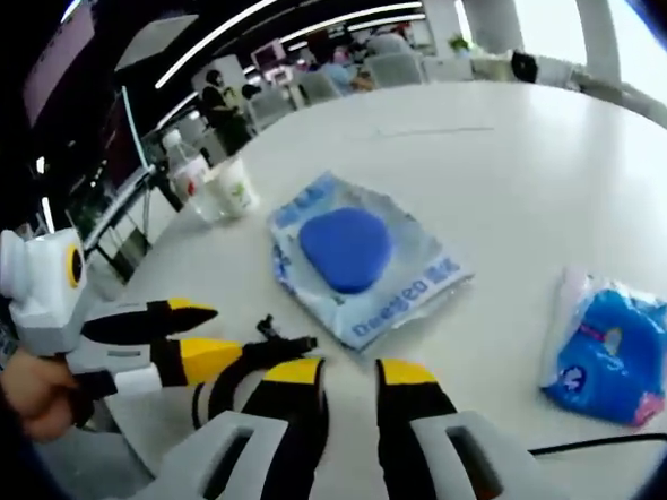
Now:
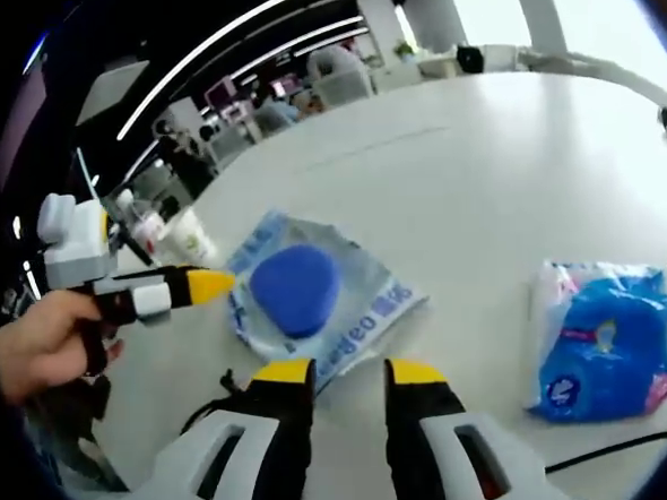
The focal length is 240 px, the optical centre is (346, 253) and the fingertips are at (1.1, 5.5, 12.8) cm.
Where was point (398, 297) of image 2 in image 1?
[448, 269]
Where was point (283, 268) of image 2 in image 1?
[334, 228]
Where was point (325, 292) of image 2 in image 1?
[377, 254]
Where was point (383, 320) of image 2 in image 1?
[434, 286]
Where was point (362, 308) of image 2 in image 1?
[414, 273]
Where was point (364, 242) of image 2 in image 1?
[417, 214]
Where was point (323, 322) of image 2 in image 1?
[374, 282]
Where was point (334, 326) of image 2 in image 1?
[385, 286]
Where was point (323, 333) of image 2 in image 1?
[374, 291]
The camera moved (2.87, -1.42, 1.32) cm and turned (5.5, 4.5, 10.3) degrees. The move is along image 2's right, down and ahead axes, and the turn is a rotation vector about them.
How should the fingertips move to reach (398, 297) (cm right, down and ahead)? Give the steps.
In image 1: (448, 269)
Lens distortion: too large to triangulate
Estimated depth ≈ 15.1 cm
Right of the camera = (x − centre x) × depth / focal length = (398 − 346) × 15.1 / 240 = 3.3 cm
Down from the camera = (y − centre y) × depth / focal length = (297 − 253) × 15.1 / 240 = 2.8 cm
From the fingertips = (right, down, depth) − fingertips = (3.3, 2.8, 15.1) − (1.1, 5.5, 12.8) = (2.2, -2.7, 2.3) cm
Between the fingers? no
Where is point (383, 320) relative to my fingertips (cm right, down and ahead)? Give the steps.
In image 1: (434, 286)
Lens distortion: too large to triangulate
Estimated depth ≈ 13.9 cm
Right of the camera = (x − centre x) × depth / focal length = (383 − 346) × 13.9 / 240 = 2.1 cm
Down from the camera = (y − centre y) × depth / focal length = (320 − 253) × 13.9 / 240 = 3.9 cm
From the fingertips = (right, down, depth) − fingertips = (2.1, 3.9, 13.9) − (1.1, 5.5, 12.8) = (1.0, -1.6, 1.1) cm
Between the fingers? maybe
